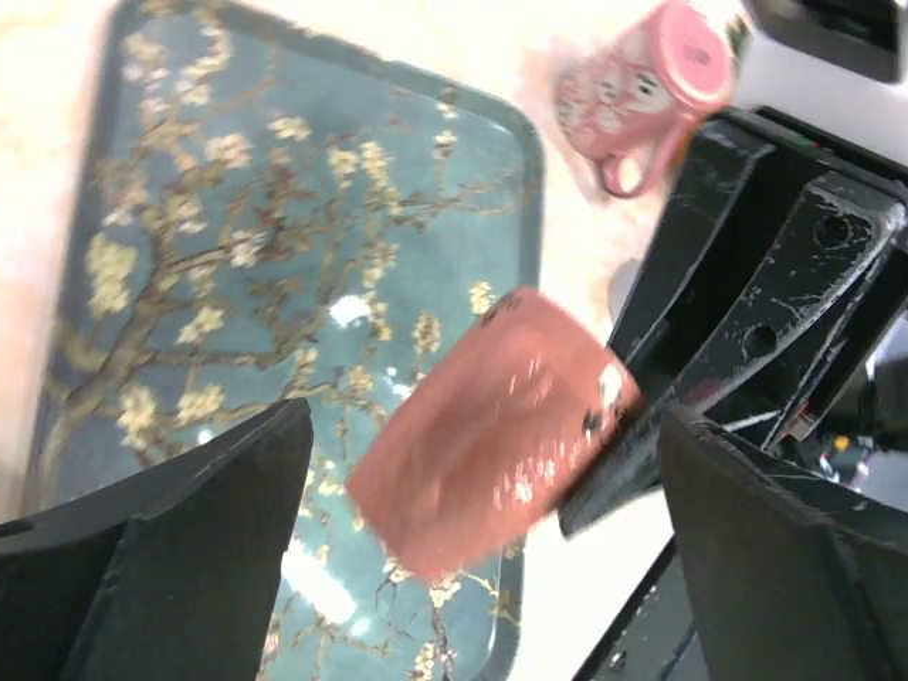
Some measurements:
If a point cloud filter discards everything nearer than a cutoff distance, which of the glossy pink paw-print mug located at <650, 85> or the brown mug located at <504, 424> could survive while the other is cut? The glossy pink paw-print mug
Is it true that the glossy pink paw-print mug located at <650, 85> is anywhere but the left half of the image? Yes
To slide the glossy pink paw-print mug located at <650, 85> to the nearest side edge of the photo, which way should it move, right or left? Right
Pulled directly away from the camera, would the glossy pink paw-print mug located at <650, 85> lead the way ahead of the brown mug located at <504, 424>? Yes
